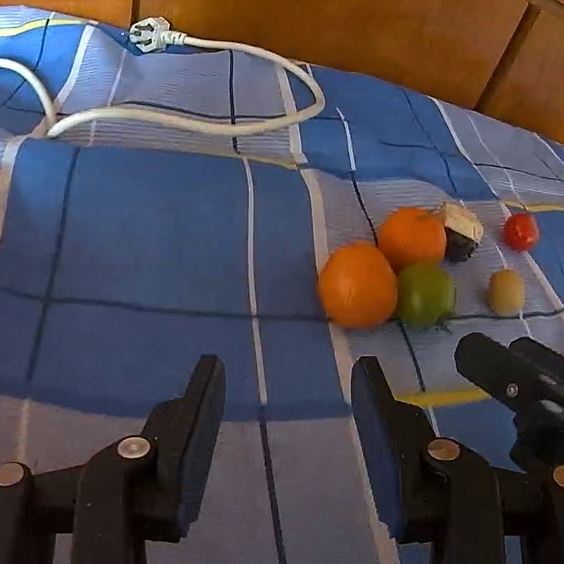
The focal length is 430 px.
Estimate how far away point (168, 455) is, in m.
0.08
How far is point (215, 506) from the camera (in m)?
0.13
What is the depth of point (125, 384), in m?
0.15
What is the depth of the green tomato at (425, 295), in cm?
21.5
